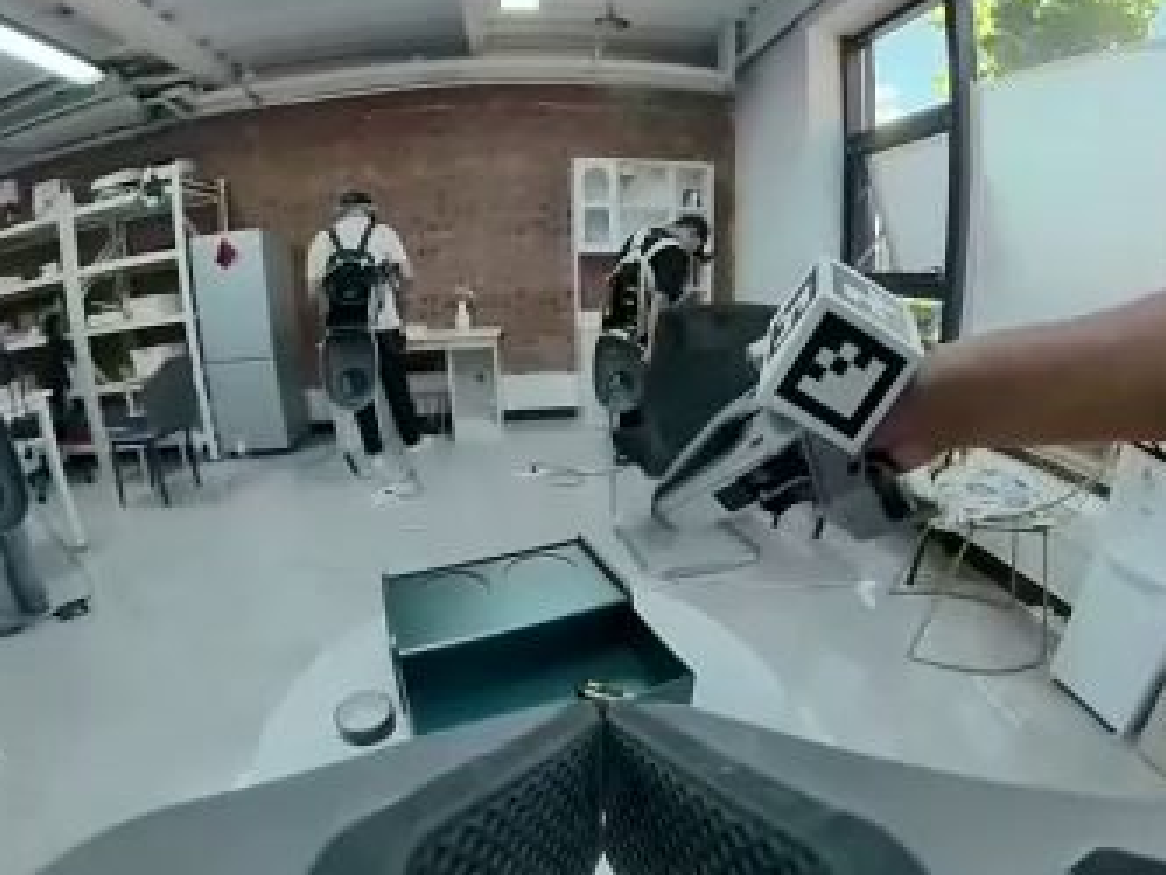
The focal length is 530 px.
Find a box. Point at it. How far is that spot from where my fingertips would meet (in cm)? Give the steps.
Where the fingertips would meet: at (637, 693), depth ≈ 11.0 cm
Box: at (526, 631), depth ≈ 50.4 cm
Ahead = object depth - fingertip depth = 50.4 - 11.0 = 39.4 cm
Right of the fingertips ≈ -8.2 cm
Down from the fingertips ≈ 12.6 cm
Total distance = √(ahead² + right² + down²) = √(39.4² + (-8.2)² + 12.6²) = 42.2 cm
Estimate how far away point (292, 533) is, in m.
2.370
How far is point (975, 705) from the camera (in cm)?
129.4
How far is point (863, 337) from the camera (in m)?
0.259
